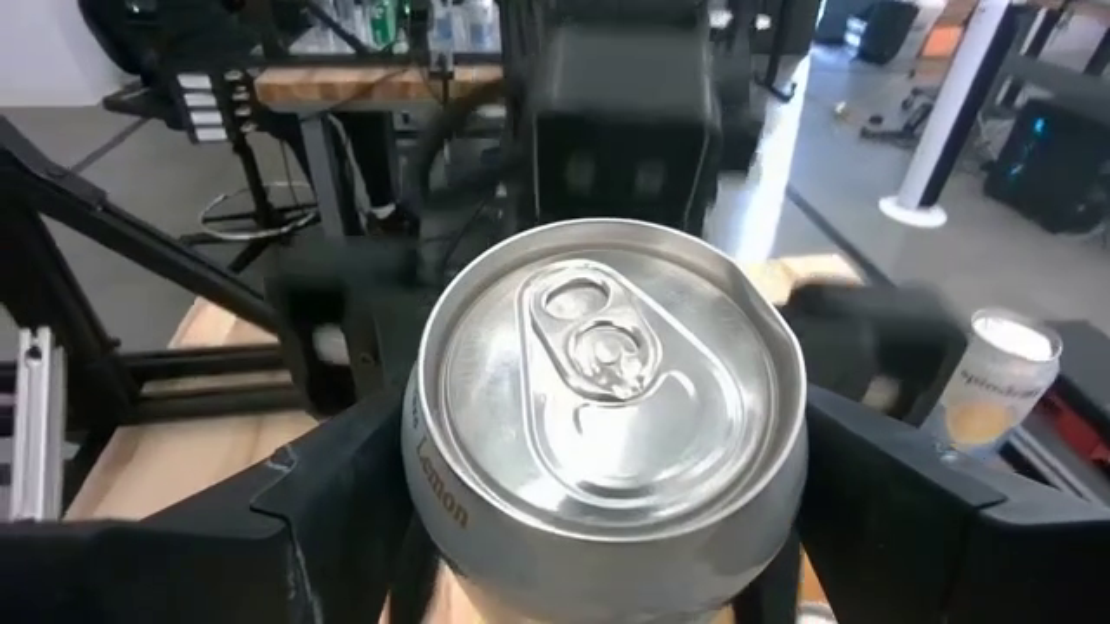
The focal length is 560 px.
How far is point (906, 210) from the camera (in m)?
2.797
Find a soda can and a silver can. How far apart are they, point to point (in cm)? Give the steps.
Soda can: pixel (1008, 366), depth ≈ 38.4 cm
Silver can: pixel (602, 430), depth ≈ 7.6 cm
Offset across the image ≈ 30.8 cm
Depth offset = 38.4 − 7.6 = 30.8 cm
Distance = √(offset across the image² + depth offset²) = √(30.8² + 30.8²) = 43.6 cm
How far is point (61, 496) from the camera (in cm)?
39.5
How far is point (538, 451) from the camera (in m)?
0.075
